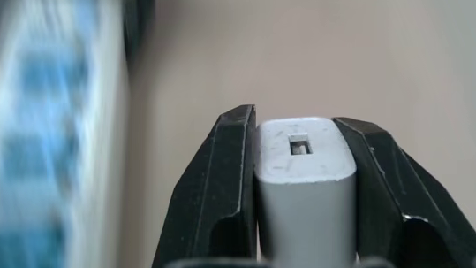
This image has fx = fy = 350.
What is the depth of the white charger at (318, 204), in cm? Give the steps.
Physical span ≈ 2.0 cm
Edge pixels: (259, 204), (355, 204)
Apparent span = 355 - 259 = 96 px
Distance = focal length × physical span / apparent span = 350 × 2.0 / 96 = 7.3 cm
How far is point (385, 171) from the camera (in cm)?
6.6
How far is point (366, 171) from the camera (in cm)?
7.1
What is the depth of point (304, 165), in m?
0.075
